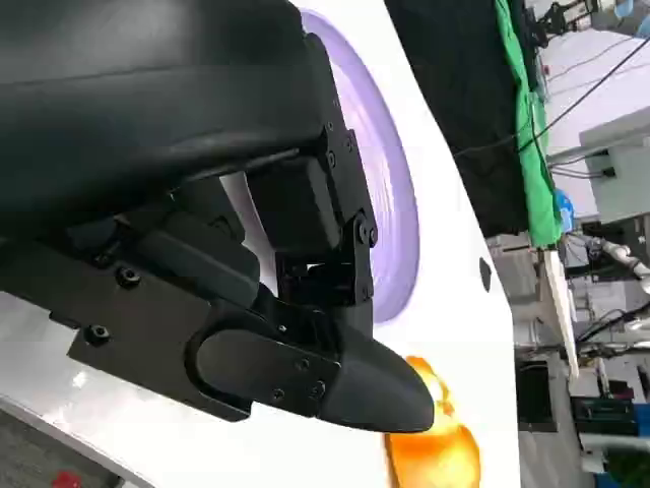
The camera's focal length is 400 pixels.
Give the depth of pixel column 387, row 337 relative to the camera. Tell me briefly. It's roughly 30.3 centimetres from the lens.
what is distance of pixel column 424, row 471 to the camera
Tell me briefly. 26.1 centimetres from the camera.
From the camera, how far is pixel column 392, row 297? Tell me briefly. Depth: 30.1 centimetres.
Find the real distance, not the image one, between pixel column 424, row 471 and pixel column 392, row 297. Tell me briefly. Around 11.8 centimetres, point to point.
